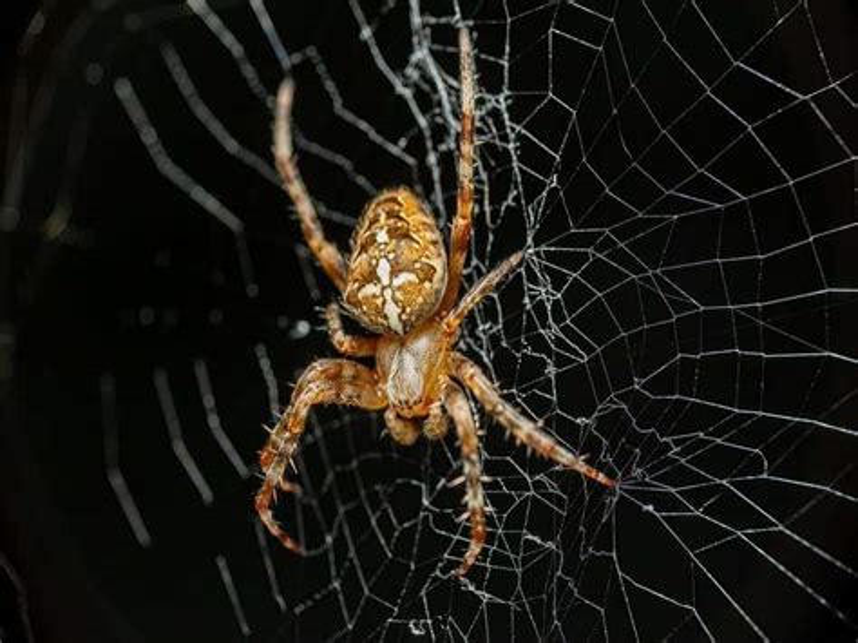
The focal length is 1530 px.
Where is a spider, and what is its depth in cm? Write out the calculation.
Location: (402, 328)
Opposite edges: (457, 573), (462, 29)
Apparent size = sqrt((462 - 457)**2 + (573 - 29)**2) = 544 px
Actual size ~ 2.4 cm
Distance from the camera = focal length * actual size / apparent size = 1530 * 2.4 / 544 = 6.8 cm
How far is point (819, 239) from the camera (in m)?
0.06
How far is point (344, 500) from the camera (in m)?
0.09
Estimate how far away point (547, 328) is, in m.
0.07
